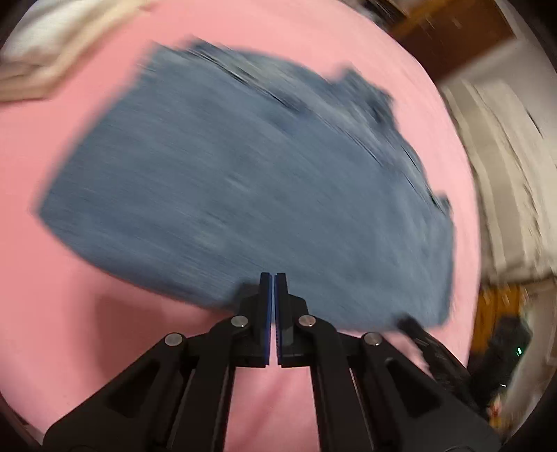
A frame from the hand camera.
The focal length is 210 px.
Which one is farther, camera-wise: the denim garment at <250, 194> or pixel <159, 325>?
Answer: the denim garment at <250, 194>
